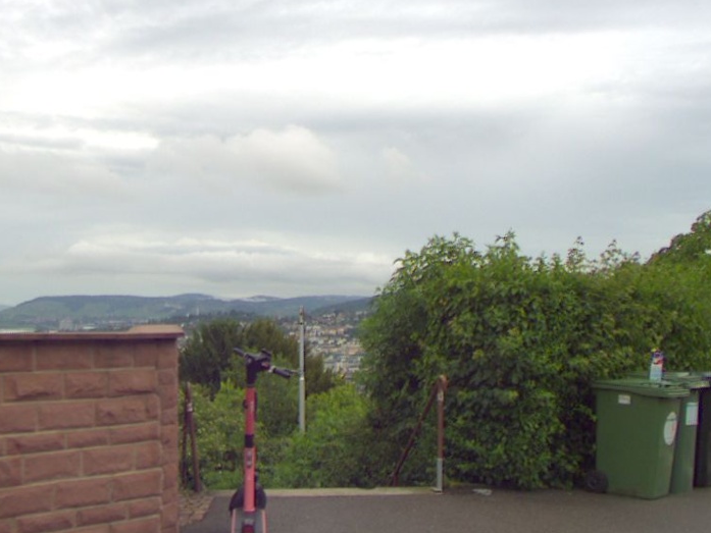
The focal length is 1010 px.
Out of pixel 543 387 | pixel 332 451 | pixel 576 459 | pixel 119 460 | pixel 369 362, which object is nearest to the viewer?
pixel 119 460

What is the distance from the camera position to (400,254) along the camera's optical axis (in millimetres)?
11573

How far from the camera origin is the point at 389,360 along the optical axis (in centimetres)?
1114

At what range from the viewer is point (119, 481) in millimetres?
5553

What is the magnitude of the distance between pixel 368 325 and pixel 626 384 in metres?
3.00

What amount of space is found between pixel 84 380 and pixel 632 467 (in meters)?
5.59

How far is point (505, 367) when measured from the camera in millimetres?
9006

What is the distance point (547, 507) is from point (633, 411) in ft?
4.91

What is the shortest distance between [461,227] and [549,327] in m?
1.95

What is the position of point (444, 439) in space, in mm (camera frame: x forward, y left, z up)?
(9331, -768, -1507)

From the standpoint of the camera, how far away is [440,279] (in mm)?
10135

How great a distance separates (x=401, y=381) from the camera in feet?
36.5

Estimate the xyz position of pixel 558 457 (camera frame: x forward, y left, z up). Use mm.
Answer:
(9413, -1756, -1644)

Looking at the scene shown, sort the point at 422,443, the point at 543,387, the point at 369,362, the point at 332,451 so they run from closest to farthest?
the point at 543,387
the point at 422,443
the point at 369,362
the point at 332,451

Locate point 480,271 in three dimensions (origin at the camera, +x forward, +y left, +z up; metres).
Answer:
(9.71, -1.10, -0.06)

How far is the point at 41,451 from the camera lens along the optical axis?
5121 millimetres

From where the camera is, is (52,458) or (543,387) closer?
(52,458)

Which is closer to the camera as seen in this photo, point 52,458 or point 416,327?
point 52,458

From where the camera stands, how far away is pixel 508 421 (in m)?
9.15

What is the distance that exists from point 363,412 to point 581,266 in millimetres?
4561

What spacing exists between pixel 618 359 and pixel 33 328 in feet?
19.9

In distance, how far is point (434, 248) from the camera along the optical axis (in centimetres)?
1121

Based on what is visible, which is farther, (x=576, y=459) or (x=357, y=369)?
(x=357, y=369)
